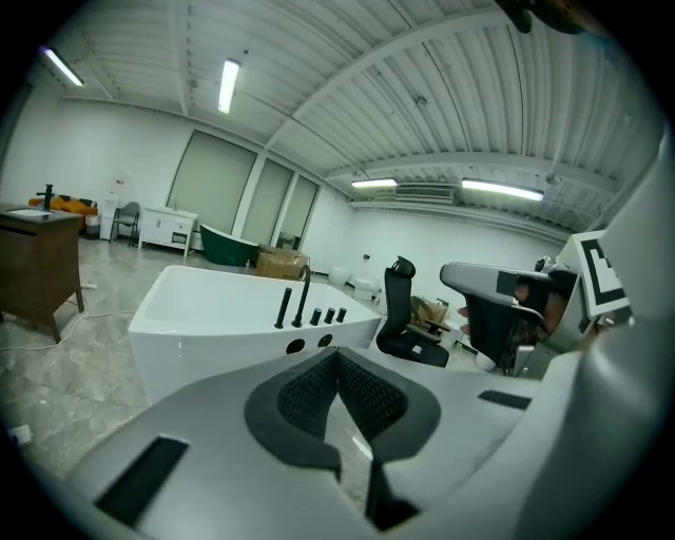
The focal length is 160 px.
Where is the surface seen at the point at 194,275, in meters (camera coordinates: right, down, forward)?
(-1.025, 0.040, 0.921)

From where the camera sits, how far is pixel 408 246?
3841 mm

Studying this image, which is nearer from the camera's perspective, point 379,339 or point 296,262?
point 379,339

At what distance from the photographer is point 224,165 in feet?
8.995

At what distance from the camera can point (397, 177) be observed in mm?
3249

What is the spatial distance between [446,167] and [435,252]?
6.120ft

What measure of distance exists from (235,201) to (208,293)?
323.1 cm

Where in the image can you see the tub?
[200,315]

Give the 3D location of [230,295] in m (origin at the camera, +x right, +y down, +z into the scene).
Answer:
(-0.811, 0.195, 1.071)

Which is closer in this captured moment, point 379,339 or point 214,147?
point 379,339

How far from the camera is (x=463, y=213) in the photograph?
273.8cm

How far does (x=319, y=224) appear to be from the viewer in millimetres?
4779

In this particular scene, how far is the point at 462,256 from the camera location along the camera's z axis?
292.6cm

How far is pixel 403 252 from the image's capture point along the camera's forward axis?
12.871ft

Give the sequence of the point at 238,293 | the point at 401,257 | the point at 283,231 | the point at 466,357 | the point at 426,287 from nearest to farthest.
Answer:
the point at 238,293 < the point at 401,257 < the point at 466,357 < the point at 426,287 < the point at 283,231

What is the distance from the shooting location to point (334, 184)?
14.477 feet

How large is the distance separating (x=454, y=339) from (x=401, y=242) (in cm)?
260.7

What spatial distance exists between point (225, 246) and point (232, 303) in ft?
7.675
